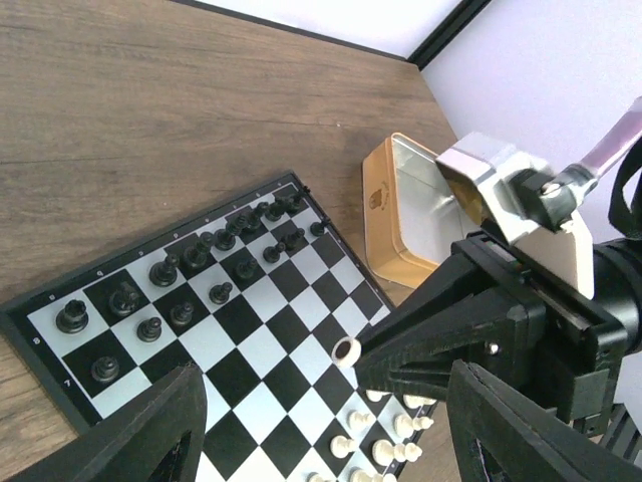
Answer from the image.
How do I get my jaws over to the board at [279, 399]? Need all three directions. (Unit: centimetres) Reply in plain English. Looks like 3.6 cm left, 16.4 cm down and 15.3 cm forward.
